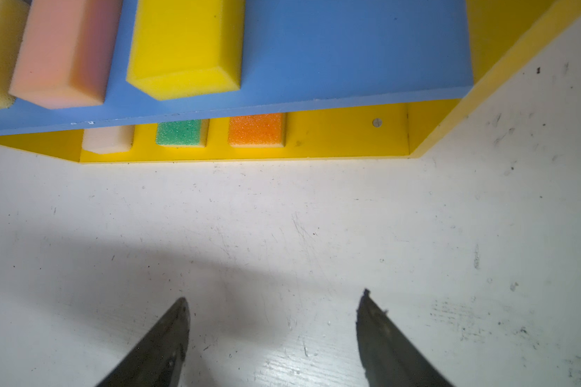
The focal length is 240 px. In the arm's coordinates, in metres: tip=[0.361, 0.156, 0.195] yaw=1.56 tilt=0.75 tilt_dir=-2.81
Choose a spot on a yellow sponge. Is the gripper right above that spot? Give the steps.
Yellow sponge: pixel (189, 16)
Going straight down, the gripper lands at: (320, 259)
Gap right in the image ≈ -0.055 m
Gap up in the image ≈ 0.151 m
Image right, in the arm's axes = (cos(yaw), sin(yaw)) = (cos(1.56), sin(1.56)) = (0.011, 1.000)
Image up, in the arm's axes = (-sin(yaw), cos(yaw)) = (-1.000, 0.011)
Move = gap right × image right + gap up × image up = -0.055 × (0.011, 1.000) + 0.151 × (-1.000, 0.011) = (-0.152, -0.053) m
Target = tip + move = (0.361, 0.156) + (-0.152, -0.053) = (0.209, 0.103) m
Distance to move = √((-0.152)² + (-0.053)²) = 0.161 m
Lined up (within 0.02 m)? 0.161 ≥ 0.02, so no
